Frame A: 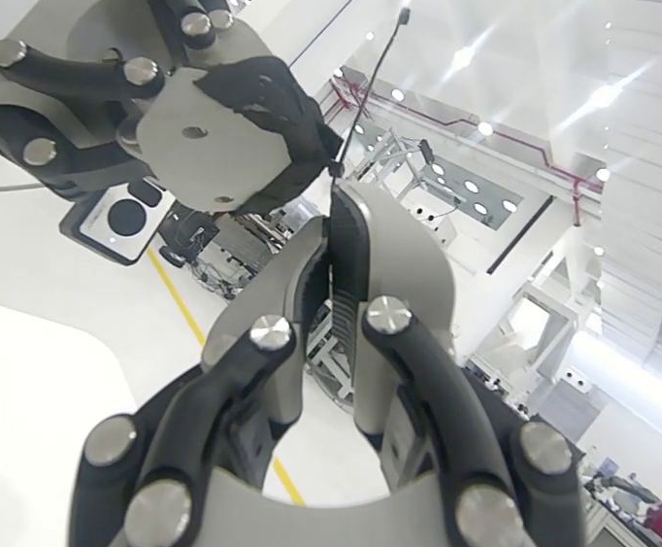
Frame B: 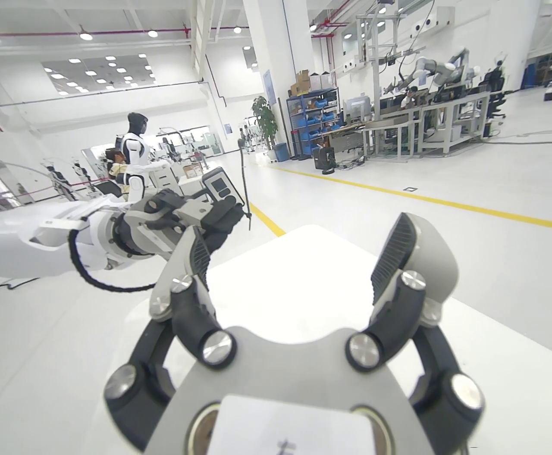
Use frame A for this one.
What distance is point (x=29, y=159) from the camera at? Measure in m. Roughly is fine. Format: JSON {"result_m": 0.1}
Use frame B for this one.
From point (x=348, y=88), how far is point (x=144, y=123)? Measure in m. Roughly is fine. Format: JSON {"result_m": 4.8}
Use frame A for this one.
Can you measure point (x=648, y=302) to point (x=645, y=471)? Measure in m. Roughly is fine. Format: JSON {"result_m": 2.1}
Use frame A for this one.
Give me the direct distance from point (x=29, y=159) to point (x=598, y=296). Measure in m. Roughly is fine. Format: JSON {"result_m": 8.0}
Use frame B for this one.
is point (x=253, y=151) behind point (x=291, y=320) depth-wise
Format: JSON {"result": true}
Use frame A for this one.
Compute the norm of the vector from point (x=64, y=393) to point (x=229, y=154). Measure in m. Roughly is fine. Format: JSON {"result_m": 0.5}
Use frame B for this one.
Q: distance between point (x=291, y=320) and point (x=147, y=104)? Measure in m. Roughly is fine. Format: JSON {"result_m": 7.7}
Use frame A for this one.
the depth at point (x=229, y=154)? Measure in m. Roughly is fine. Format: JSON {"result_m": 0.1}
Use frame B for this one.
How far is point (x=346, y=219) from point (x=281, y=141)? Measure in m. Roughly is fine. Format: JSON {"result_m": 4.0}
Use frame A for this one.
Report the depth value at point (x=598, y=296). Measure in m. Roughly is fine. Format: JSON {"result_m": 6.9}
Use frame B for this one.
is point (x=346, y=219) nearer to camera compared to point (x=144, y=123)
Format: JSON {"result": true}
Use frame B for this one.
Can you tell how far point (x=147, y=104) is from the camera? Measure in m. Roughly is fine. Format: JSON {"result_m": 5.7}
